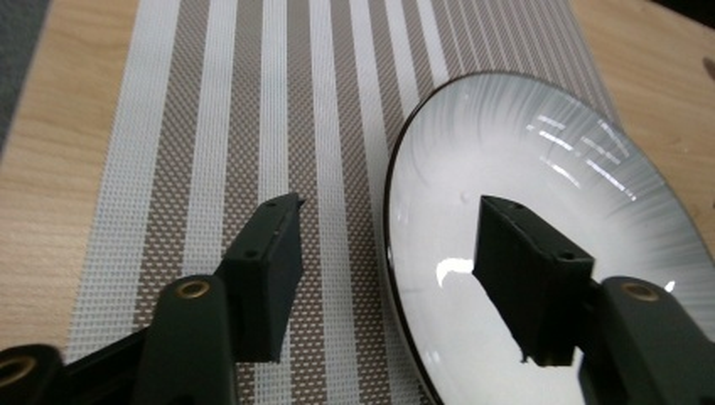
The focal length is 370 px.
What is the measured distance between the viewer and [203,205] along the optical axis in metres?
0.12

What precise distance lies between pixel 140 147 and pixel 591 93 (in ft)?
0.93

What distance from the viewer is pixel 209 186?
127mm

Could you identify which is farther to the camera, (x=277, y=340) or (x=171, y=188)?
(x=171, y=188)

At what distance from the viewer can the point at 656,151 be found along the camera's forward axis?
267 mm

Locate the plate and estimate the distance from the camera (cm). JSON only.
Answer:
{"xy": [542, 169], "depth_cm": 18.9}

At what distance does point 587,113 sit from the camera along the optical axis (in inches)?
7.34

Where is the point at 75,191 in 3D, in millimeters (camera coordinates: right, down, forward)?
(-86, -3, 110)

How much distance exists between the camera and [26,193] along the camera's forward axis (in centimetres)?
10.5

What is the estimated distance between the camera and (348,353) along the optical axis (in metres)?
0.12

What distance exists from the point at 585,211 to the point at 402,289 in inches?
4.72

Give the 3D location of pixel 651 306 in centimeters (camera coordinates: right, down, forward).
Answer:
(4.9, 1.7, 6.1)

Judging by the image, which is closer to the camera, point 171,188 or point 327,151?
point 171,188

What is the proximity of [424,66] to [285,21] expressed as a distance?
75mm

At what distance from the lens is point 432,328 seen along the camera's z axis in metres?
0.14

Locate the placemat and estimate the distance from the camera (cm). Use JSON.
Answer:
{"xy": [255, 127], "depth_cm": 14.3}

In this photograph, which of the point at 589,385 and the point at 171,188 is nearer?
the point at 589,385

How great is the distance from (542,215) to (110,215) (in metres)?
0.18

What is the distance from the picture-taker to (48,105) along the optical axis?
0.12 m
